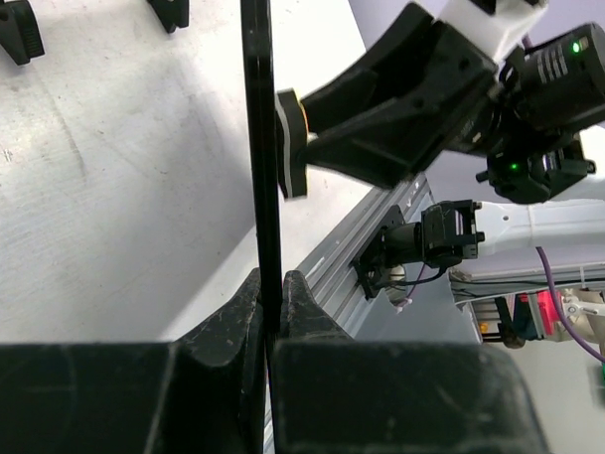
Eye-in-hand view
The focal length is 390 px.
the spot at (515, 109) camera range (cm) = 29.7
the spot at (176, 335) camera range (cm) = 30.9
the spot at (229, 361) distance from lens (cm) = 6.3
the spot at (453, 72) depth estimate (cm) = 23.5
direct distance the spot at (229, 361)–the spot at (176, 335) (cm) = 26.9
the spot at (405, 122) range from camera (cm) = 24.7
